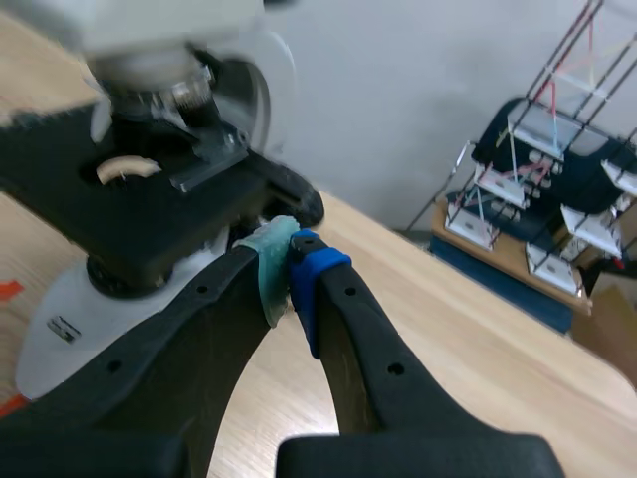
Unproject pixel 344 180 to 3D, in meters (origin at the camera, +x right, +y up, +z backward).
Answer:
(0.078, 0.221, -1.537)

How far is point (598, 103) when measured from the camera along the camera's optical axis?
38.92 inches

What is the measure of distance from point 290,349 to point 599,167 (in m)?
1.146

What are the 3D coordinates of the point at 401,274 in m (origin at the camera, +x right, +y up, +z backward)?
(0.106, -0.052, -0.541)

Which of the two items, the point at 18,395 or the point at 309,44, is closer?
the point at 18,395

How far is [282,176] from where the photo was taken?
11.20 inches

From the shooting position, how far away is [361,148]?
4.727 ft

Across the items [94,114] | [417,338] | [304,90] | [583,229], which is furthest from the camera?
[304,90]

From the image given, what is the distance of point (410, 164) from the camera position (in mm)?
1525

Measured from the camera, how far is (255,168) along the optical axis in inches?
10.95

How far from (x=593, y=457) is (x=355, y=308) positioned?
1.667ft

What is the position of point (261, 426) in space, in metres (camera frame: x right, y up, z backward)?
(-0.055, -0.165, -0.336)

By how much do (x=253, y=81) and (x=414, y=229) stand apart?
5.092ft

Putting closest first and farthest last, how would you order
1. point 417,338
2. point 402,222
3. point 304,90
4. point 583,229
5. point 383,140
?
point 417,338
point 583,229
point 304,90
point 383,140
point 402,222

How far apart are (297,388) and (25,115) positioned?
0.304 m

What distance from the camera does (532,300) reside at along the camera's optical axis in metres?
1.126

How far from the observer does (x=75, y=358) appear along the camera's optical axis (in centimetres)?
27.9

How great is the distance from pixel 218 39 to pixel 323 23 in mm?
1047

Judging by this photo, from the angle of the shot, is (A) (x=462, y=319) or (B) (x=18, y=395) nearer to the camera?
(B) (x=18, y=395)

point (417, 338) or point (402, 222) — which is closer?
point (417, 338)

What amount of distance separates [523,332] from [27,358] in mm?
559

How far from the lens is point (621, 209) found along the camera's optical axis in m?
1.175

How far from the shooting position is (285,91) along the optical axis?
291 mm
